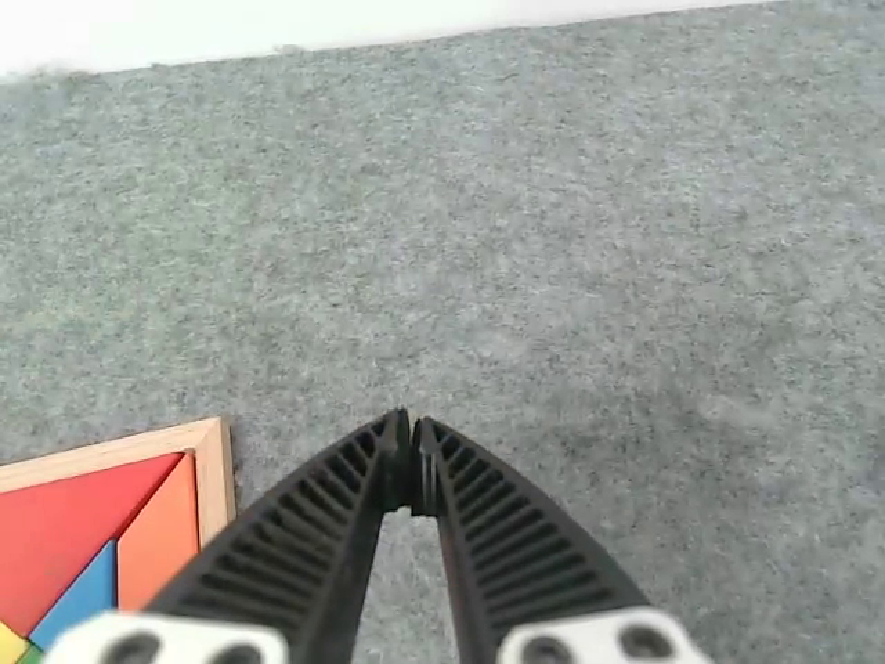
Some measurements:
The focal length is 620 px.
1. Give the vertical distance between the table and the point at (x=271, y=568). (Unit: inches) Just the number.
4.9
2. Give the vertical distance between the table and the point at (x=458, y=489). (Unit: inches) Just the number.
4.2
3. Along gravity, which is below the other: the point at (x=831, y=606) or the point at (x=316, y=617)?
point at (x=831, y=606)
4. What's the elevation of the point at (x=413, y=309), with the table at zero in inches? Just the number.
0.0
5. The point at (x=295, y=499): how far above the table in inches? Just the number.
4.5
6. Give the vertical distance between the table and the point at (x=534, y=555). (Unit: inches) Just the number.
4.6
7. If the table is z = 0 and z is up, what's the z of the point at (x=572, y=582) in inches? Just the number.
4.8
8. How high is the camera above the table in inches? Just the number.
8.3
